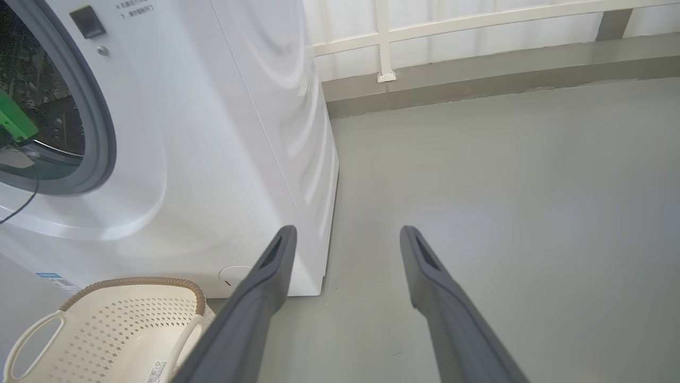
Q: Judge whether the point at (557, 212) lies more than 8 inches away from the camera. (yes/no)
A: Yes.
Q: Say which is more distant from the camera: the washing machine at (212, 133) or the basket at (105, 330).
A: From the camera's viewpoint, the farther of the washing machine at (212, 133) and the basket at (105, 330) is the basket.
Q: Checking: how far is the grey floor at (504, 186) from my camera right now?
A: The depth of the grey floor at (504, 186) is 21.5 inches.
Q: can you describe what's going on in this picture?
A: a two-fingered grey gripper is held open over a smooth grey floor. on the left there's a white front-loading machine with a round dark door, and a cream basket sits on the floor in front of it. a pale railing runs along a low ledge at the back.
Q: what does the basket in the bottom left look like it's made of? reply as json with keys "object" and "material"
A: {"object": "basket", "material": "plastic"}
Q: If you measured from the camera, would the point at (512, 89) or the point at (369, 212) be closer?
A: Comparing how far the point at (512, 89) and the point at (369, 212) are from the camera, the nearer is the point at (369, 212).
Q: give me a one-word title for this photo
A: laundry
